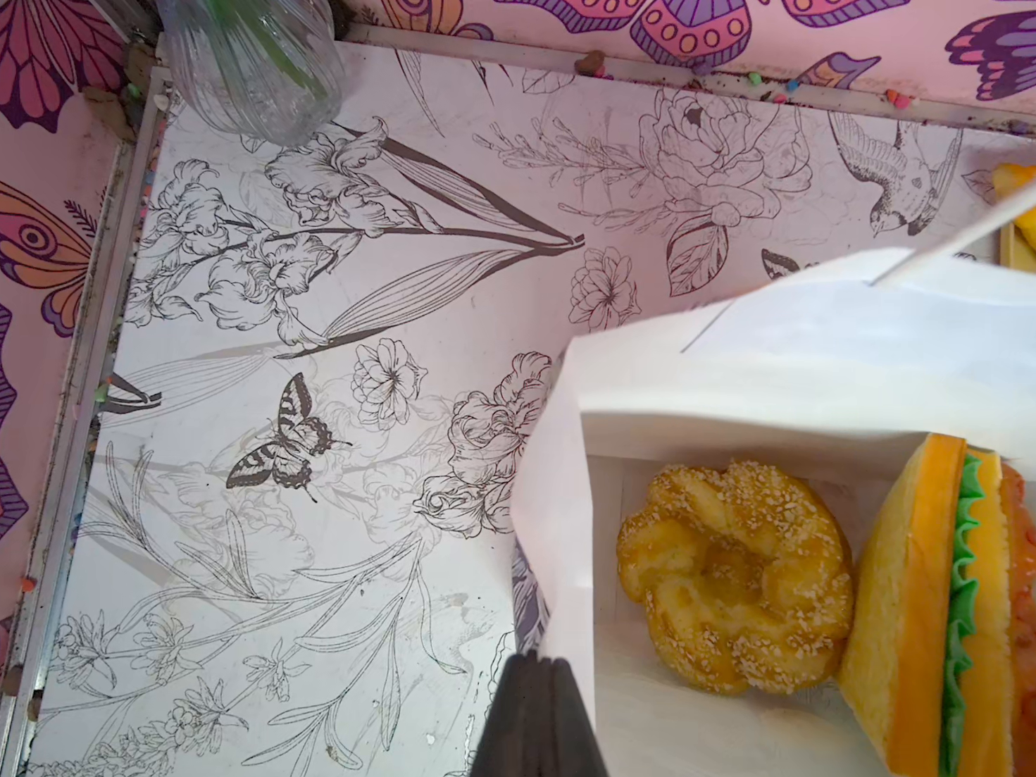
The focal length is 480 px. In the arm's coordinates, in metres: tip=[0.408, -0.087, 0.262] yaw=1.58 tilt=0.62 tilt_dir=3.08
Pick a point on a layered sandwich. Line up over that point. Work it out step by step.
Layered sandwich: pixel (949, 621)
Spot straight below the gripper: (530, 543)
Gap right in the image ≈ 0.156 m
Gap up in the image ≈ -0.011 m
Image right, in the arm's axes = (cos(yaw), sin(yaw)) = (cos(1.58), sin(1.58)) = (-0.009, 1.000)
Image up, in the arm's axes = (-sin(yaw), cos(yaw)) = (-1.000, -0.009)
Move = gap right × image right + gap up × image up = 0.156 × (-0.009, 1.000) + (-0.011) × (-1.000, -0.009) = (0.010, 0.156) m
Target = tip + move = (0.408, -0.087) + (0.010, 0.156) = (0.418, 0.069) m
Distance to move = √(0.010² + 0.156²) = 0.156 m
Lined up already (within 0.02 m)? 0.156 ≥ 0.02, so no
